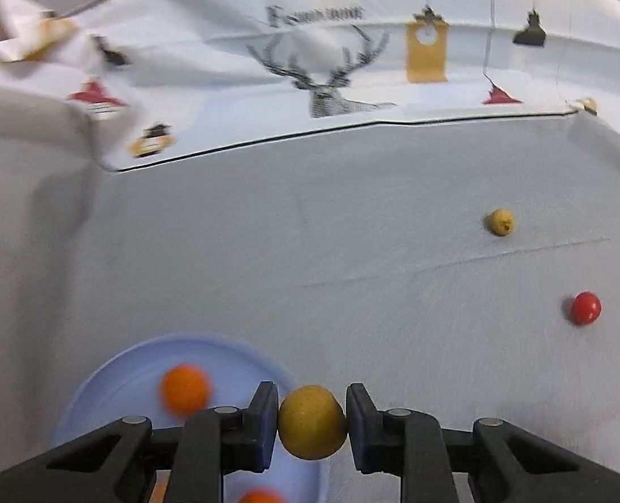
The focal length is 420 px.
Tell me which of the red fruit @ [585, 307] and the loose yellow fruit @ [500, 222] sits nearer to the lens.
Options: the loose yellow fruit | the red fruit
the red fruit
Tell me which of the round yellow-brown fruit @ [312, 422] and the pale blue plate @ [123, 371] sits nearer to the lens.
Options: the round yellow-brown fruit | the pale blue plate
the round yellow-brown fruit
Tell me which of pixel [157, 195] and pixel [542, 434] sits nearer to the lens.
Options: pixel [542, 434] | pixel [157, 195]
pixel [542, 434]
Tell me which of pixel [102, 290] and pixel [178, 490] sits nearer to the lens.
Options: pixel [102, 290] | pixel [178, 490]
pixel [178, 490]
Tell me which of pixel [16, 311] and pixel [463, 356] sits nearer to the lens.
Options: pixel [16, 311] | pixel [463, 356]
pixel [16, 311]
